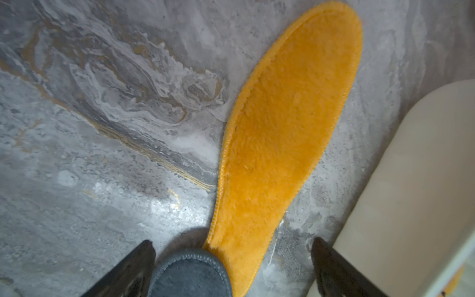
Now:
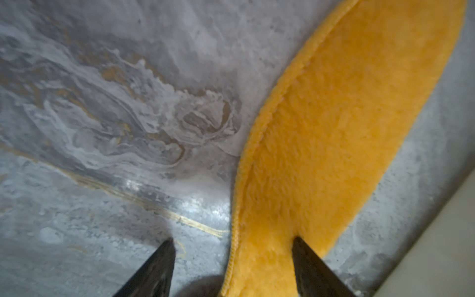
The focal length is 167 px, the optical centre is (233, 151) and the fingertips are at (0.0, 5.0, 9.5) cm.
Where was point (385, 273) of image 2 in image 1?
[336, 234]
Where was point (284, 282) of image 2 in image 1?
[258, 228]
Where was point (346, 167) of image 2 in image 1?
[300, 135]
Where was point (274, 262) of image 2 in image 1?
[250, 210]
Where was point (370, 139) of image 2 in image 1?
[315, 115]
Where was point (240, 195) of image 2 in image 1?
[225, 151]
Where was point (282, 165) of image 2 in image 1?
[256, 128]
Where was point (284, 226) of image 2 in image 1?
[258, 178]
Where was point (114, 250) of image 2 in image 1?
[119, 197]
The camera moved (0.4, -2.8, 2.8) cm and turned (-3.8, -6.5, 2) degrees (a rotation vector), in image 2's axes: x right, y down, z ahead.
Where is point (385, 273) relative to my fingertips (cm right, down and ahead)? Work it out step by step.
Same point in image 1: (336, 234)
Lens distortion: small
With the camera's turn undone = (336, 234) rotated by (3.8, 6.5, -2) degrees = (363, 223)
Parallax in y = 223 − 273 = -50 px
Pixels from centre = 223 − 151 = 72 px
Depth = (focal length × move down − pixels from centre × move ahead) / parallax = (167 × (-2.8) − 72 × 2.8) / (-50) = (-467.6 − 201.6) / (-50) = -669.2 / (-50) = 13.4 cm
Right of the camera ≈ 12.3 cm
Down from the camera ≈ 9.2 cm
From the fingertips = (right, down, depth) − fingertips = (12.3, 9.2, 13.4) − (0.0, 5.0, 9.5) = (12.3, 4.2, 3.9) cm
Would closing now pinch that exact spot? no
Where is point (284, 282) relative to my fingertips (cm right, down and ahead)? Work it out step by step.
Same point in image 1: (258, 228)
Lens distortion: small
With the camera's turn undone = (258, 228) rotated by (3.8, 6.5, -2) degrees = (279, 215)
Parallax in y = 215 − 282 = -67 px
Pixels from centre = 215 − 151 = 64 px
Depth = (focal length × move down − pixels from centre × move ahead) / parallax = (167 × (-2.8) − 64 × 2.8) / (-67) = (-467.6 − 179.2) / (-67) = -646.8 / (-67) = 9.7 cm
Right of the camera ≈ 3.0 cm
Down from the camera ≈ 7.1 cm
From the fingertips = (right, down, depth) − fingertips = (3.0, 7.1, 9.7) − (0.0, 5.0, 9.5) = (3.0, 2.1, 0.2) cm
Would closing now pinch that exact spot? no
